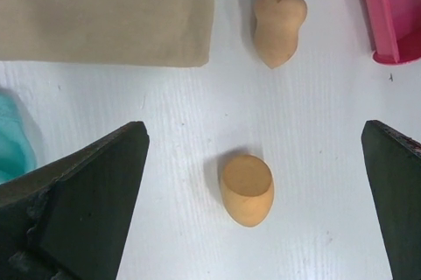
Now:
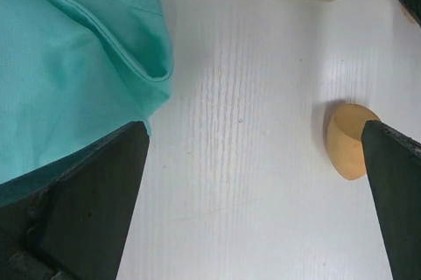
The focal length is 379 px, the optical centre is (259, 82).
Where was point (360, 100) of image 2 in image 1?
[253, 147]
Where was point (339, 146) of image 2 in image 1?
[230, 202]
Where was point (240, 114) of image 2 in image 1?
hidden
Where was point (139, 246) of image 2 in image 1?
out of view
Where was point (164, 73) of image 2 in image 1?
hidden
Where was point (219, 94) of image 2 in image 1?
hidden
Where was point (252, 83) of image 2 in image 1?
hidden
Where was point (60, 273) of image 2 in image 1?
on the gripper
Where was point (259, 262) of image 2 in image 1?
out of view
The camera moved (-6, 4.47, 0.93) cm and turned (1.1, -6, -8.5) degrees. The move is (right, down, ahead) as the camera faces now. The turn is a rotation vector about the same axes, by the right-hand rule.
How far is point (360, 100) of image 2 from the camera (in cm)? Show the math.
Same point in image 1: (253, 147)
Lens distortion: small
Corrected for the turn = (253, 147) rotated by (-1.1, 6, 8.5) degrees = (283, 156)
Disparity in x = 283 - 360 = -77 px
Pixels from centre = 283 - 259 = 24 px
Depth = (focal length * move right - pixels from centre * move ahead) / disparity = (379 * (-6) - 24 * 0.93) / (-77) = (-2274 - 22.32) / (-77) = -2296.32 / (-77) = 29.8 cm
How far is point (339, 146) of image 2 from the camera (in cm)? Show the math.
Same point in image 1: (230, 202)
Lens distortion: small
Corrected for the turn = (230, 202) rotated by (-1.1, 6, 8.5) degrees = (252, 207)
Disparity in x = 252 - 339 = -87 px
Pixels from centre = 252 - 259 = -7 px
Depth = (focal length * move right - pixels from centre * move ahead) / disparity = (379 * (-6) - (-7) * 0.93) / (-87) = (-2274 - (-6.51)) / (-87) = -2267.49 / (-87) = 26.1 cm
